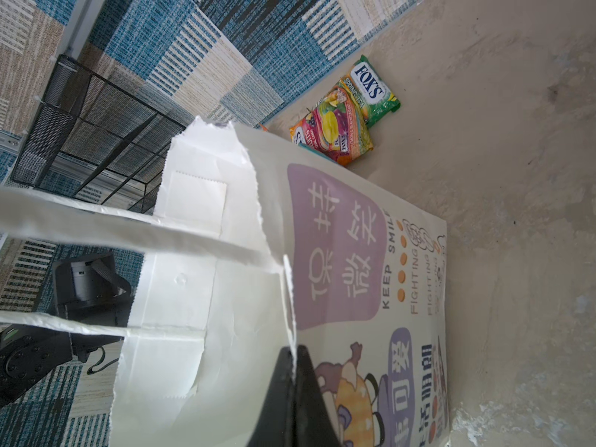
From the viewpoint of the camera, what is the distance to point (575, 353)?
8.83 inches

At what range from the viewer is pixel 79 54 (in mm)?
477

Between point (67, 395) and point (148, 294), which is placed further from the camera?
point (67, 395)

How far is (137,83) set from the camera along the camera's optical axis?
1.930 feet

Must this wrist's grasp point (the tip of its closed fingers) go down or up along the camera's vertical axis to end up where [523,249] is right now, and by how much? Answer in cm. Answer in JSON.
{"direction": "up", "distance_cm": 2.4}

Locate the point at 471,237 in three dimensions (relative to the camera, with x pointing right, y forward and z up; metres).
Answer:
(0.201, 0.297, -0.015)

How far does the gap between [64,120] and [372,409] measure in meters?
0.641

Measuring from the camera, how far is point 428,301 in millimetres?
227

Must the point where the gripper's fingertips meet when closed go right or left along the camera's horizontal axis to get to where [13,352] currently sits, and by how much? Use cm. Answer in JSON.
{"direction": "left", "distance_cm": 32.4}

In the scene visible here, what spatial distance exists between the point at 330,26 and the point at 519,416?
62.8cm

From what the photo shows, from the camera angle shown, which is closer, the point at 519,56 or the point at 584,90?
the point at 584,90

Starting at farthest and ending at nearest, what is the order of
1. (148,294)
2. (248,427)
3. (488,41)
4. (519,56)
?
(488,41)
(519,56)
(148,294)
(248,427)

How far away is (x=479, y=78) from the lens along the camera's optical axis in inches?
13.72

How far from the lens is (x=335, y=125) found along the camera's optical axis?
1.402 feet

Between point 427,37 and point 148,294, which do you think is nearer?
point 148,294

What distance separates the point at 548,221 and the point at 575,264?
0.043 metres

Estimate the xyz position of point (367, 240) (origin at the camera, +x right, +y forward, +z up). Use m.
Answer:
(0.044, 0.160, -0.010)

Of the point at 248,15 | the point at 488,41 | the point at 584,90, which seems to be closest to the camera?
the point at 584,90

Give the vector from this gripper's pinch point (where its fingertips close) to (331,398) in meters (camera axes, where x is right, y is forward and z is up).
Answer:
(0.018, 0.019, -0.024)

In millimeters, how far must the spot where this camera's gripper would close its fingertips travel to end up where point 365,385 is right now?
67

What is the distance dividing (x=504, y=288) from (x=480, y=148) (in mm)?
162

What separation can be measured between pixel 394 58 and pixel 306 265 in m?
0.480

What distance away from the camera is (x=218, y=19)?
491 millimetres

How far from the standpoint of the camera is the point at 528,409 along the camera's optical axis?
0.231m

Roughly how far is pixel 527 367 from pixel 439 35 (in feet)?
1.460

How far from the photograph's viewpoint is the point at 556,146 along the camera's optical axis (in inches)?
10.83

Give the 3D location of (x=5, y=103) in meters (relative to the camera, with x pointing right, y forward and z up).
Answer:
(-0.711, 0.590, 0.273)
